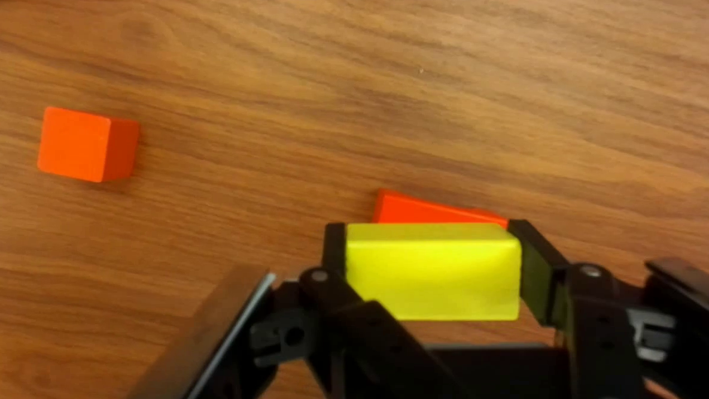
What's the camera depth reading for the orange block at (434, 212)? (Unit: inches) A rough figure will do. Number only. 8
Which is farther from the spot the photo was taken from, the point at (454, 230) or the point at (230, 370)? point at (454, 230)
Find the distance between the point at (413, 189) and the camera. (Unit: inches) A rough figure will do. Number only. 9
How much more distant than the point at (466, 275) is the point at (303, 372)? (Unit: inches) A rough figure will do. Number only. 4
